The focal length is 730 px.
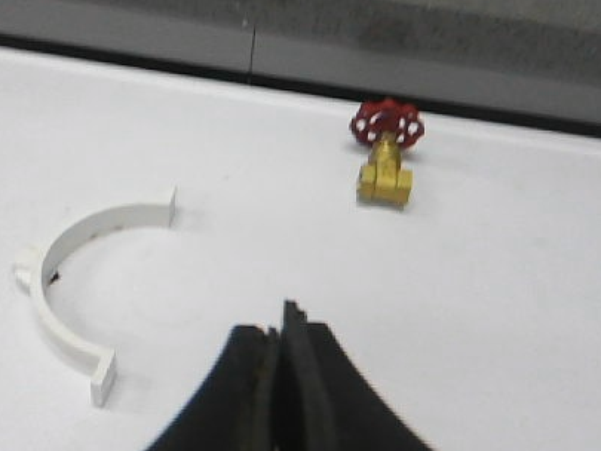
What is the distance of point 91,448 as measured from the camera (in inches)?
13.63

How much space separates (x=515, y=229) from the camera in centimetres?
49.9

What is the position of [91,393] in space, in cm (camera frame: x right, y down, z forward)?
(-10.5, 8.5, 36.7)

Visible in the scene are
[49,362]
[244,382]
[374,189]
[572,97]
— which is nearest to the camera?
[244,382]

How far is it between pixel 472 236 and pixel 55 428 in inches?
11.16

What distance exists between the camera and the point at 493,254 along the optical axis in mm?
478

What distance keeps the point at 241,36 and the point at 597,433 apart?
1.186 ft

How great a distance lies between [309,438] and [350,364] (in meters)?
0.023

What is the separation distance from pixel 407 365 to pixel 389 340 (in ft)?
0.060

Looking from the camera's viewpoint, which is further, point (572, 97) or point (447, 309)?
point (572, 97)

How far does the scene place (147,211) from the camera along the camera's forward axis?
451 millimetres

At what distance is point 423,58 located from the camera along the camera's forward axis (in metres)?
0.553

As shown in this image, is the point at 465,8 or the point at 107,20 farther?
the point at 107,20

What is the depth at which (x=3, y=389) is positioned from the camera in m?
0.361

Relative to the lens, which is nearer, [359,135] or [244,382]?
[244,382]

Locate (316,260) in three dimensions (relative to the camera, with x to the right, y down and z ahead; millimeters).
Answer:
(10, 22, 453)

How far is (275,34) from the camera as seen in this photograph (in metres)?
0.549

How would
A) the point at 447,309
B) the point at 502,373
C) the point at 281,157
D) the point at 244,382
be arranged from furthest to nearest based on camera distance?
the point at 281,157
the point at 447,309
the point at 502,373
the point at 244,382

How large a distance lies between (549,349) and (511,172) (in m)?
0.159

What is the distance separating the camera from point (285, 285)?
43.5cm

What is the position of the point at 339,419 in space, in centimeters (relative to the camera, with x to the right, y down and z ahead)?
(0.5, 2.3, 8.8)

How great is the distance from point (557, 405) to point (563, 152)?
0.777 feet

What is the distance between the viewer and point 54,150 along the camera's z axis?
1.611 feet
